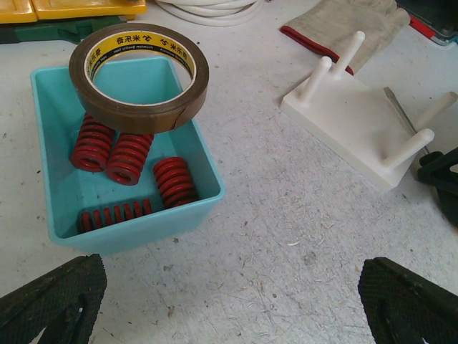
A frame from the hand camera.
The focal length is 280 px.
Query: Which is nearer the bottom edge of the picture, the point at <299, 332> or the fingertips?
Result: the point at <299, 332>
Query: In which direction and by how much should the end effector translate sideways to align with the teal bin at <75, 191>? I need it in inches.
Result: left: 5.1 inches
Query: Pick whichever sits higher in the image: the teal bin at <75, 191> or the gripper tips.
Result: the teal bin at <75, 191>
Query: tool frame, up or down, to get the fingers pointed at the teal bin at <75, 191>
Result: down
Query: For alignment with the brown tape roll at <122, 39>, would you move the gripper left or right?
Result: left
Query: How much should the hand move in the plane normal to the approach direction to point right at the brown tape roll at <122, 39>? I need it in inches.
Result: left: 3.6 inches and up: 2.9 inches
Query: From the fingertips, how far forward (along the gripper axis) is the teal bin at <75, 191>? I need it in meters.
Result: about 0.124 meters
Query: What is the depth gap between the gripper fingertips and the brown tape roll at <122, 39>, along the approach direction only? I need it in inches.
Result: about 6.9 inches
